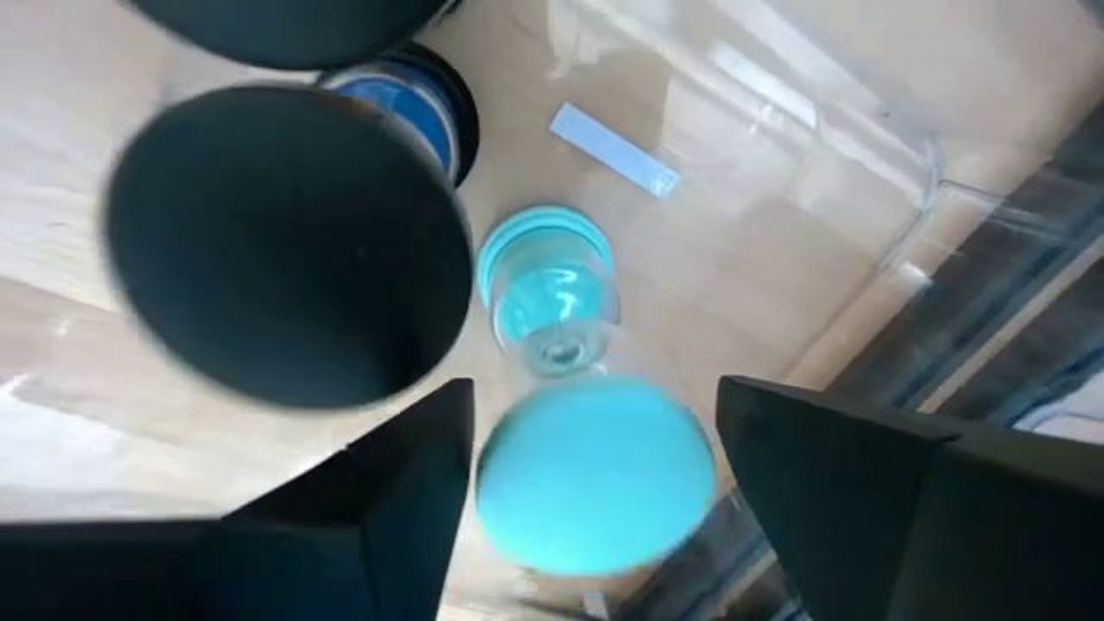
If y counts upward from the bottom of the image, does max(y of the teal-green disc, y of the white rectangle) equal the y of the teal-green disc?

No.

Gust hitting the black cap located at (283, 242) on its centre-facing side: would it move left or right in the photo?

Left.

Suppose a bug flipped the camera feed horizontally. Would the white rectangle then show up to the right or left of the black cap located at (283, 242)?

Left.

A time-of-flight sensor at the camera times light round trips. Which gives the longer round trip: the white rectangle or the teal-green disc?

The white rectangle.

